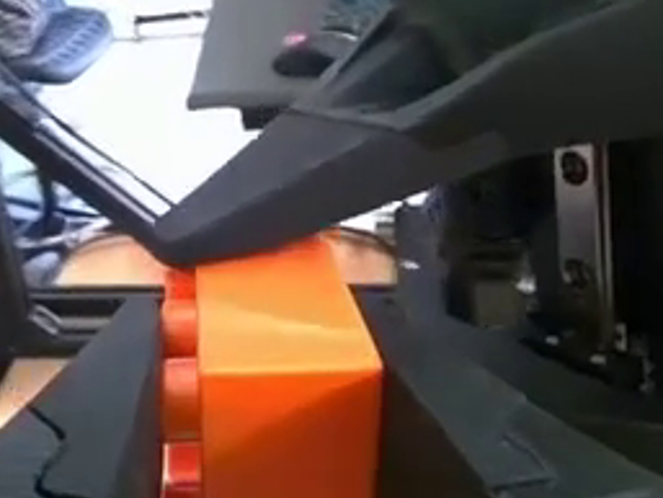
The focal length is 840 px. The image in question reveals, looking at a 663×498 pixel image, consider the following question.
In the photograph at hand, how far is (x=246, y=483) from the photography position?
0.295 ft

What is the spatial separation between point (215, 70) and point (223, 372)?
91.7cm

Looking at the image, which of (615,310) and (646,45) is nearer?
(646,45)

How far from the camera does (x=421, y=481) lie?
78 mm

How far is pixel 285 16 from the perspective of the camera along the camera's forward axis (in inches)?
43.28

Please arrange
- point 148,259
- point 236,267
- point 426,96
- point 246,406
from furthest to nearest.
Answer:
1. point 148,259
2. point 426,96
3. point 236,267
4. point 246,406

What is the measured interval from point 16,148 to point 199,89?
406 mm

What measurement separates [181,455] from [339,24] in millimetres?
962

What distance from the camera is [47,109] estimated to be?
21.98 inches

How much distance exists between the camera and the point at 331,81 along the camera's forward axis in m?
0.14

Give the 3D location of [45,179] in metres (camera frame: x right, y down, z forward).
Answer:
(-0.214, -0.052, 0.601)

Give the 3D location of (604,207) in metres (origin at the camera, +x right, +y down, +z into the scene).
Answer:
(0.046, -0.007, 0.155)

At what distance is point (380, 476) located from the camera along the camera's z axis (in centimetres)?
8.9

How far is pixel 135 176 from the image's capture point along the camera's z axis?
0.58 m

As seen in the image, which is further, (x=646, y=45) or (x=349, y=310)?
(x=646, y=45)

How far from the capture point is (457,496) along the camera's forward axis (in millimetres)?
70

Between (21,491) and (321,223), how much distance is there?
0.213ft

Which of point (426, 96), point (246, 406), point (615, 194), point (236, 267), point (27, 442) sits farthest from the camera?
point (615, 194)

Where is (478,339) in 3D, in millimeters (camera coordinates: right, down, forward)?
(26, 16, 163)

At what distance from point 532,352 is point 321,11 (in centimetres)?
98.3

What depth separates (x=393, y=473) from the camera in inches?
3.33

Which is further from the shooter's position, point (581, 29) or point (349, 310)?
point (581, 29)
